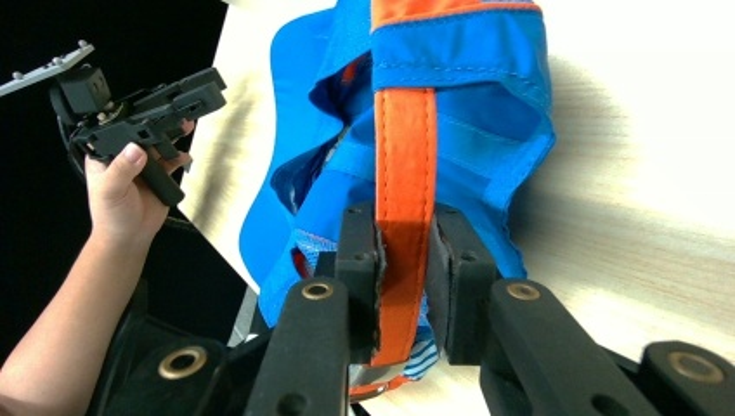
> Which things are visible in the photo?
The photo shows a fabric item, a pale wooden surface, black gripper jaws, and a person's hand holding a black device.
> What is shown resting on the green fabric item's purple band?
The fabric is blue and the band orange.
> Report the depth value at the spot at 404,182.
Roughly 9.1 cm
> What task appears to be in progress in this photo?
A gripper appears to be grasping part of a fabric item on a table.
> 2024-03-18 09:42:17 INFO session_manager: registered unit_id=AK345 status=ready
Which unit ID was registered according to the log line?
The registered unit ID is AK345.
